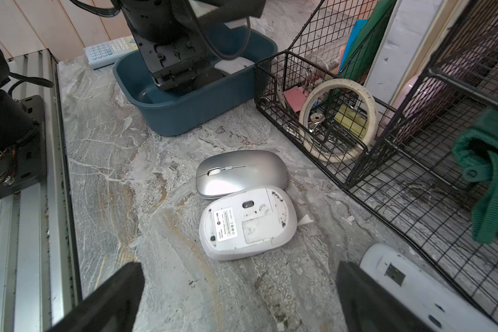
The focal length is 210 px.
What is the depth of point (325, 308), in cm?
18.8
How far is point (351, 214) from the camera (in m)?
0.240
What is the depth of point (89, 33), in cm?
54.1
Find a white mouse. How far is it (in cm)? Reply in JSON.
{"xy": [248, 222], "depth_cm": 20.8}
